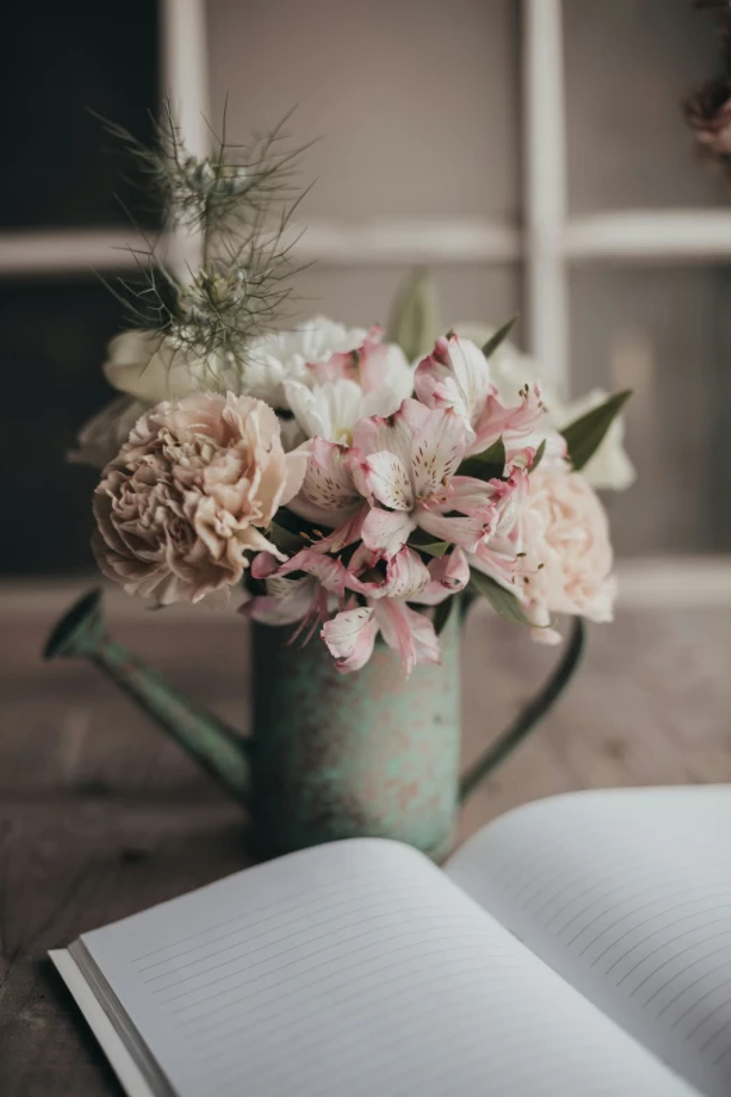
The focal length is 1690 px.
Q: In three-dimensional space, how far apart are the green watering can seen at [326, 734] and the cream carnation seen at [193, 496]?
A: They're about 6.1 inches apart.
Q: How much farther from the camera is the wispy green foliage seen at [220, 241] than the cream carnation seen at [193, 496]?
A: Something like 4.1 inches.
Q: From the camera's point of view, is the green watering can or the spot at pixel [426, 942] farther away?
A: The green watering can is farther.
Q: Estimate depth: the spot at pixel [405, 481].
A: Its depth is about 24.5 inches.
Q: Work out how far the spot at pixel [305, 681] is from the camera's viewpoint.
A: The spot at pixel [305, 681] sits about 28.0 inches away.
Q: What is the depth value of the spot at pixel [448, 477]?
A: 24.4 inches or so.
